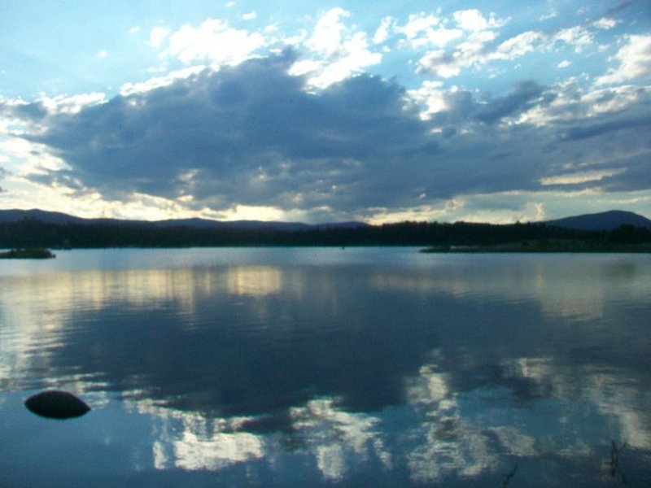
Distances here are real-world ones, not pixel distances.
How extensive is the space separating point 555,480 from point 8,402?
10.5 m

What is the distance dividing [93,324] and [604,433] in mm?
18132

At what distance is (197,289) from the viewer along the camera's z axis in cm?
3619

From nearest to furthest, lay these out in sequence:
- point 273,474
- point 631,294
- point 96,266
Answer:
point 273,474 → point 631,294 → point 96,266

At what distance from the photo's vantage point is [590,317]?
2262 centimetres

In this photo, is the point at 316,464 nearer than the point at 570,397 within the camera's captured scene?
Yes

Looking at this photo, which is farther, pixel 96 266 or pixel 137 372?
pixel 96 266

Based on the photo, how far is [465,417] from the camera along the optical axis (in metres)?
10.4

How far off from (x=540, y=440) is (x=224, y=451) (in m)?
5.12

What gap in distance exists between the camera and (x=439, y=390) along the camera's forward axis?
1220 cm

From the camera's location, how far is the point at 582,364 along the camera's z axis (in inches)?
565

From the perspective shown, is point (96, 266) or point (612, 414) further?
point (96, 266)

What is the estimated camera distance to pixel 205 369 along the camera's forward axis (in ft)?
46.5

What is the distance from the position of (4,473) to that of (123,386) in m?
4.45

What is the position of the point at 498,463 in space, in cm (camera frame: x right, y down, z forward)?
(256, 325, 845)

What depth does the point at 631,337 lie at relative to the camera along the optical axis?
17891 mm

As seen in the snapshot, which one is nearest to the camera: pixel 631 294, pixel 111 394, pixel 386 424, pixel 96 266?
pixel 386 424

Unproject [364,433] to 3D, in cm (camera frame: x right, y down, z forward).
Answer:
(67, 321, 969)

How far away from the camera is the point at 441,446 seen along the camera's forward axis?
9078 mm

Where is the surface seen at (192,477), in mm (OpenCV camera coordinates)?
(-1912, 3351, 8195)

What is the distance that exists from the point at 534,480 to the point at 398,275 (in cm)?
4105

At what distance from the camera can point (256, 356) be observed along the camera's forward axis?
1548 centimetres

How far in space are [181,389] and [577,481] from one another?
8.11 m
